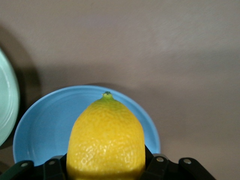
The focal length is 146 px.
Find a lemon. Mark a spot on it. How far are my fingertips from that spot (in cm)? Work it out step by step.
Where the fingertips would meet: at (111, 143), depth ≈ 16.4 cm
Lemon: at (107, 139), depth ≈ 9.5 cm
Forward = object depth − fingertip depth = 9.5 − 16.4 = -6.9 cm
Right of the fingertips ≈ 0.2 cm
Down from the fingertips ≈ -2.8 cm
Straight-line distance = √(forward² + right² + down²) = √((-6.9)² + 0.2² + (-2.8)²) = 7.4 cm
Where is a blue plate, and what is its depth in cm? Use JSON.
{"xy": [37, 131], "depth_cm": 19.6}
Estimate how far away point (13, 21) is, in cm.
18.0
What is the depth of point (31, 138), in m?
0.20
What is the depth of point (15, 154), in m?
0.19
